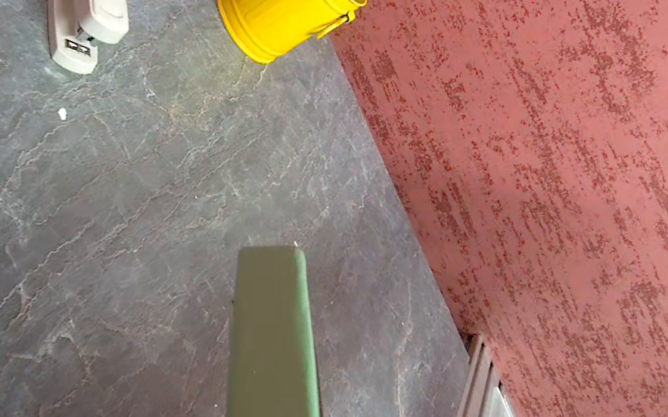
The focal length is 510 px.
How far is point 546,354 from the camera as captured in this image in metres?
0.770

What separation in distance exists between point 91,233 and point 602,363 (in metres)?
0.695

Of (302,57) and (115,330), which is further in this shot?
(302,57)

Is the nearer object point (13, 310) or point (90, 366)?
point (13, 310)

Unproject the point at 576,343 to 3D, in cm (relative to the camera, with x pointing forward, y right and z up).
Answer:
(75.0, 32.0, -16.7)

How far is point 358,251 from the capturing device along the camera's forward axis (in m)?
0.565

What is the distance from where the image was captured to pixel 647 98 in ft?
2.077

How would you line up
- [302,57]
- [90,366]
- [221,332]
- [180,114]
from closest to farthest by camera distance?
[90,366]
[221,332]
[180,114]
[302,57]

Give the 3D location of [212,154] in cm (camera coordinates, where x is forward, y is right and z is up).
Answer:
(40.5, -10.0, 4.2)

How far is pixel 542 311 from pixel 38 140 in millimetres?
679

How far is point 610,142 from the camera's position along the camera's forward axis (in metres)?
0.660

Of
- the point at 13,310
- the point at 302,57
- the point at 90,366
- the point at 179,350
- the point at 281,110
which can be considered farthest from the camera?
the point at 302,57

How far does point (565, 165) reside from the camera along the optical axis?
0.686 meters

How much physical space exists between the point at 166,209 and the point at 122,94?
83 millimetres

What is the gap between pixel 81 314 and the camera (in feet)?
0.887

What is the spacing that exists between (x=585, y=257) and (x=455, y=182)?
7.13 inches

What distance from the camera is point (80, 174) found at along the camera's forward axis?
0.294 meters

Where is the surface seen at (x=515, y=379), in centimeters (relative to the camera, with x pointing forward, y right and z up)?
(79.9, 25.6, -22.9)

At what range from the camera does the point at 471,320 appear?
79.6cm

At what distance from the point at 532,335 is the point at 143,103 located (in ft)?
2.062

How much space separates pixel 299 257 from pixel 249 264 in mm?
13

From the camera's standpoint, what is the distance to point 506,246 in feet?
2.445

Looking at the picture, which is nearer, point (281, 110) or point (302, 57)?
point (281, 110)
